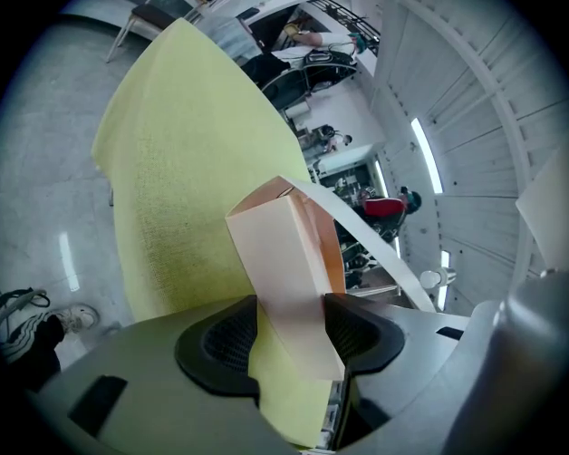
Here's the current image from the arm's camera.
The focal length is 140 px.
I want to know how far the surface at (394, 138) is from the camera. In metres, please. Around 2.57 m.
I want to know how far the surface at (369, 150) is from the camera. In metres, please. Around 3.56 m.
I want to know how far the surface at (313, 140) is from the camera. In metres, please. Around 3.49 m.
